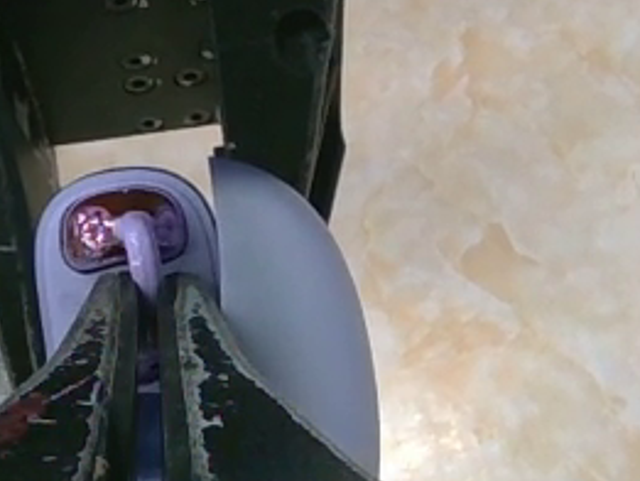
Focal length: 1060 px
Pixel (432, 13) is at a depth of five hundred seventy-three millimetres.
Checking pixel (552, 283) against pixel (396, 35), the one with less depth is pixel (552, 283).
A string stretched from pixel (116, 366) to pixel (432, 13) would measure four hundred ninety-three millimetres.
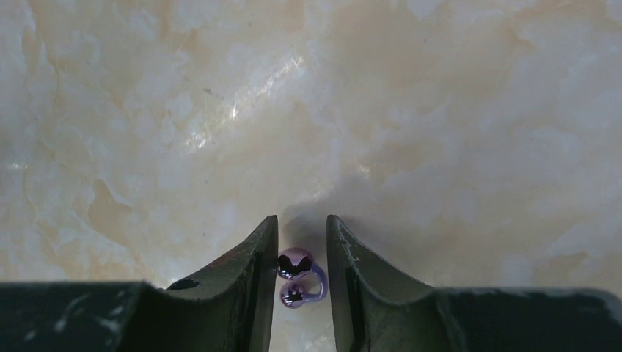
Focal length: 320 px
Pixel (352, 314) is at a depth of seventy-two millimetres.
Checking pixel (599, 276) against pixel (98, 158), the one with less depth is pixel (599, 276).
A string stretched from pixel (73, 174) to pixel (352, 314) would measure one hundred ninety-eight millimetres.
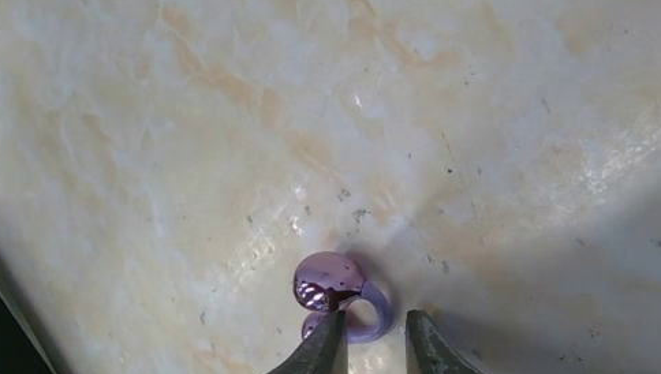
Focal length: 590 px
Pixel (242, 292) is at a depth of one hundred ninety-six millimetres.
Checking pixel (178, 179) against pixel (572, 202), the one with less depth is pixel (572, 202).
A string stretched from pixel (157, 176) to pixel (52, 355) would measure one hundred fifty-seven millimetres.
